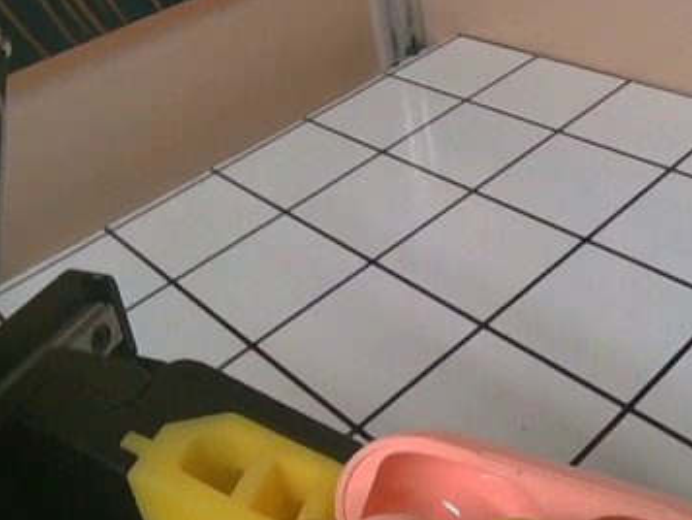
- measured depth of the open case lid at column 594, row 519: 0.096 metres
- direct distance the point at column 448, row 129–the open case lid at column 594, row 519: 0.559 metres
- depth at the point at column 442, row 57: 0.748 metres
- the point at column 365, row 334 distance from lens: 0.462 metres
- the point at column 460, row 387/the point at column 448, row 129 closer to camera: the point at column 460, row 387
- farthest of the point at column 543, row 425 and the point at column 561, row 218: the point at column 561, row 218
- camera-to-point at column 175, row 460 distance: 0.116 metres
